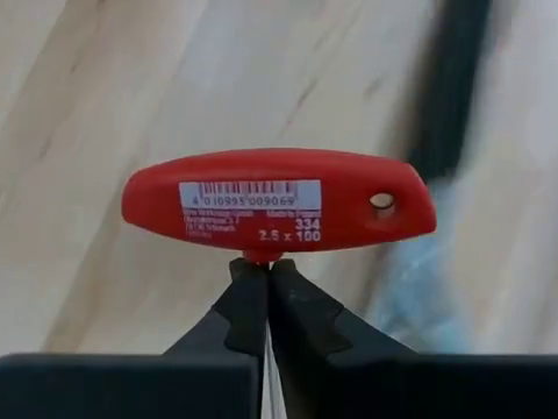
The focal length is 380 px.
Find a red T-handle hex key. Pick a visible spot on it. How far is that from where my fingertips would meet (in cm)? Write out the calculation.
Where the fingertips would meet: pixel (269, 278), depth ≈ 11.0 cm
Red T-handle hex key: pixel (277, 208), depth ≈ 8.5 cm
Forward = object depth - fingertip depth = 8.5 - 11.0 = -2.5 cm
Right of the fingertips ≈ -0.1 cm
Down from the fingertips ≈ -2.0 cm
Total distance = √(forward² + right² + down²) = √((-2.5)² + (-0.1)² + (-2.0)²) = 3.2 cm
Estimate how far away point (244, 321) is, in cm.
6.8
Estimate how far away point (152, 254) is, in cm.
13.7
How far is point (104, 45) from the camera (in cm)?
13.0
